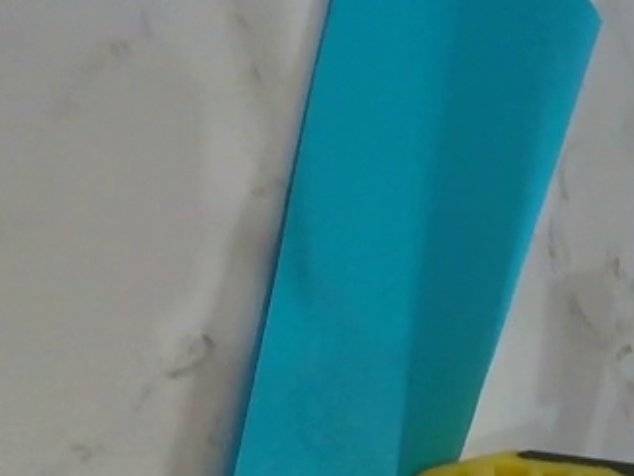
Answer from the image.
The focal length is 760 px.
**Question:** Distance of the surface at (352, 236) from the lens (m)? A rough figure will do.
**Answer:** Approximately 0.18 m.

**Question:** From this vantage point, how far off is the surface at (152, 107) (m)? A rough figure will do.
**Answer:** Approximately 0.13 m.

**Question:** Report the depth value at the surface at (531, 358). Report lengths in m. A rough figure will do.
**Answer:** Approximately 0.26 m.

**Question:** Checking: how far is the surface at (426, 465) from my camera right now (m)? A rough figure will do.
**Answer:** Approximately 0.22 m.

